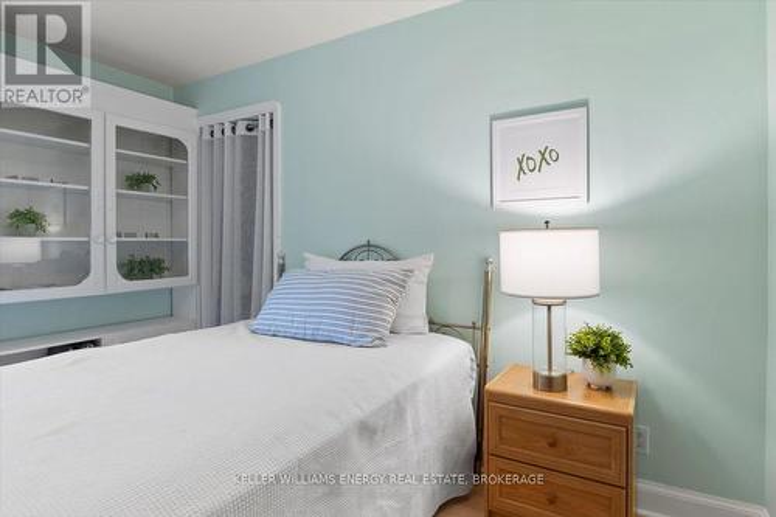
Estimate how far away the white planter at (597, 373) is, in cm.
169.2
